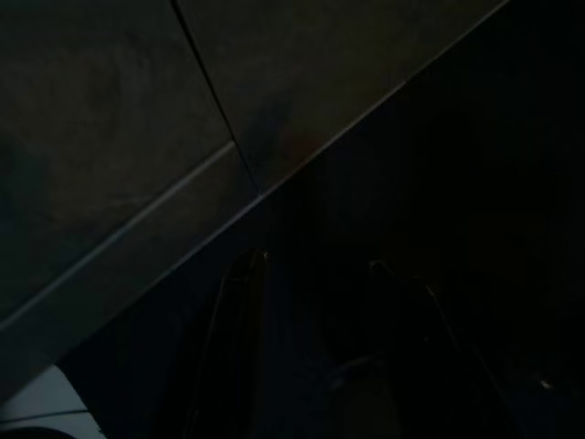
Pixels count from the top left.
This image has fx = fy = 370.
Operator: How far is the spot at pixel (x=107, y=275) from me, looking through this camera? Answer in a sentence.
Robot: The spot at pixel (x=107, y=275) appears at a camera distance of 42.3cm.
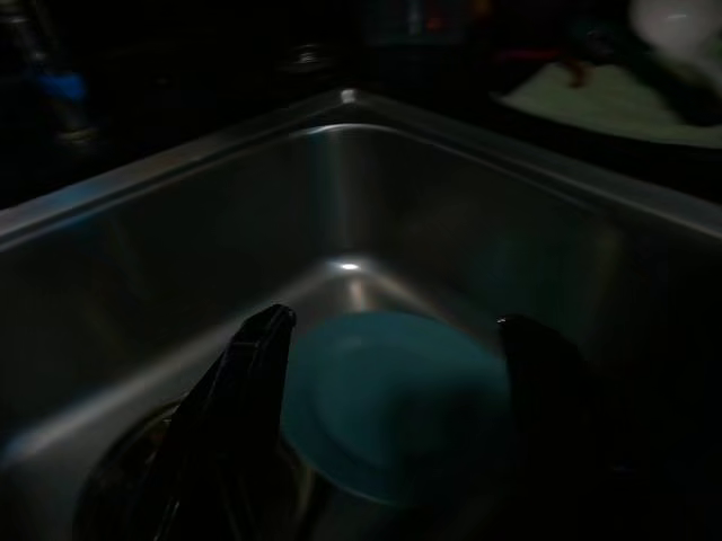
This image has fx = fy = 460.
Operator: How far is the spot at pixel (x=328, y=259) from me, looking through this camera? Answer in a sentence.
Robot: The spot at pixel (x=328, y=259) appears at a camera distance of 51.9cm.
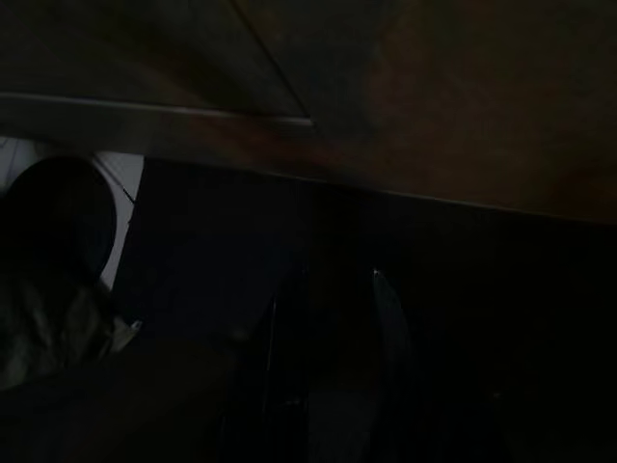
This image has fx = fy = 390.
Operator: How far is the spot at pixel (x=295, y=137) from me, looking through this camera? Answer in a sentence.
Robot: The spot at pixel (x=295, y=137) appears at a camera distance of 39.8cm.
